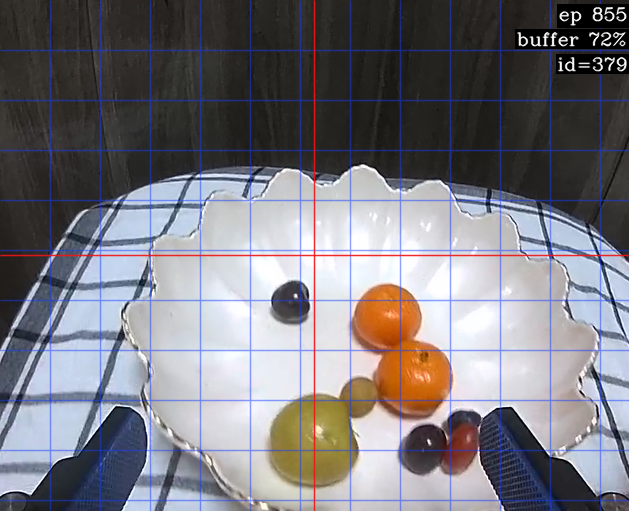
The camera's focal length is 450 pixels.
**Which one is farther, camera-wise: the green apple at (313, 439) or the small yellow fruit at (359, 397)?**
small yellow fruit

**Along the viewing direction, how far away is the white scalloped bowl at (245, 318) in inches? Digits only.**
12.3

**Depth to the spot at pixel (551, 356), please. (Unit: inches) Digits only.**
10.3

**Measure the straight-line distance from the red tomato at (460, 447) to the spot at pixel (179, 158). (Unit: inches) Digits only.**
17.7

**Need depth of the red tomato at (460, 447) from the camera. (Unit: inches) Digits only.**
8.9

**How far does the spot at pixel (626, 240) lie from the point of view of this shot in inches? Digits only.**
18.3

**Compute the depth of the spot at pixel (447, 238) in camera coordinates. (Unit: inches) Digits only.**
13.7

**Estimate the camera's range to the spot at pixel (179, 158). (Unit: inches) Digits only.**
20.8

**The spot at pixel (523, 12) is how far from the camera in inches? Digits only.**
18.0

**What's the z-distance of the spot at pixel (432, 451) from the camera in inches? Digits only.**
8.8

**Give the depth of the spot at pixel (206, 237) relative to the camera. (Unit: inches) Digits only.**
12.3

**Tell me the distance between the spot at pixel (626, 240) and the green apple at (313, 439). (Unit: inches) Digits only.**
18.9

